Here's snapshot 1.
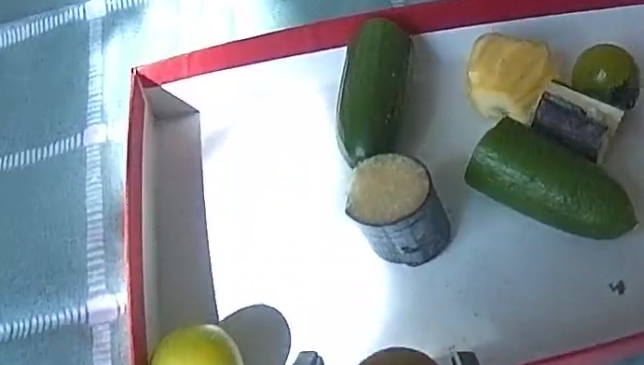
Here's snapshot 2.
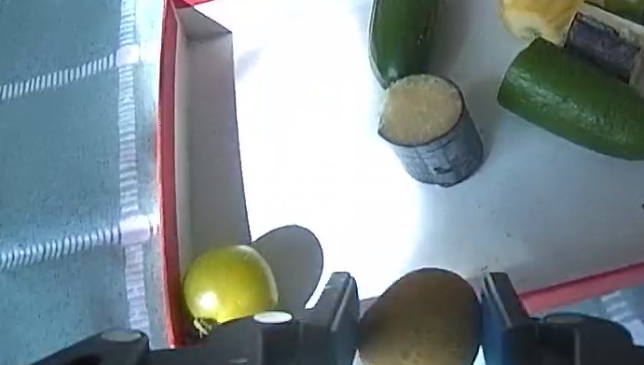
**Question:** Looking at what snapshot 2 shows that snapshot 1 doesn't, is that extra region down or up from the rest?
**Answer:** down

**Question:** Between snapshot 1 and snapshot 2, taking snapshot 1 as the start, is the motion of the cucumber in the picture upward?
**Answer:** yes

